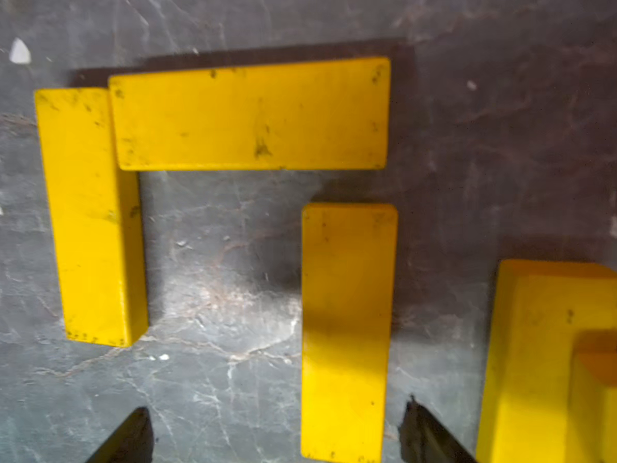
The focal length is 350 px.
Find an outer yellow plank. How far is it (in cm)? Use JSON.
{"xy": [299, 115], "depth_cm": 10.9}
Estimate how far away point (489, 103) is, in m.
0.111
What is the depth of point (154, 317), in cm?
15.0
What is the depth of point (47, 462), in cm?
18.1
